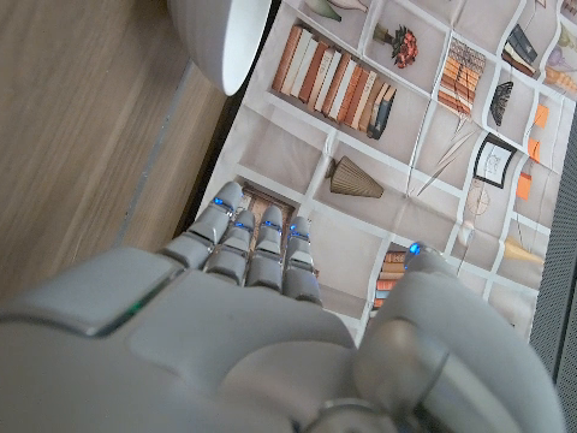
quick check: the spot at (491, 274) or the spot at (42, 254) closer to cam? the spot at (42, 254)
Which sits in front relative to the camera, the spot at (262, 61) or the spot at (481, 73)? the spot at (262, 61)
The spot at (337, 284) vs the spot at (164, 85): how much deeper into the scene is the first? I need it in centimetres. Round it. 28 centimeters
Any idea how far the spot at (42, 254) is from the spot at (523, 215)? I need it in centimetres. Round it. 89 centimeters
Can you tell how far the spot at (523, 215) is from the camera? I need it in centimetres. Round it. 63 centimeters
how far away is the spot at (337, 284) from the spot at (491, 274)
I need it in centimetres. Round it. 40 centimeters
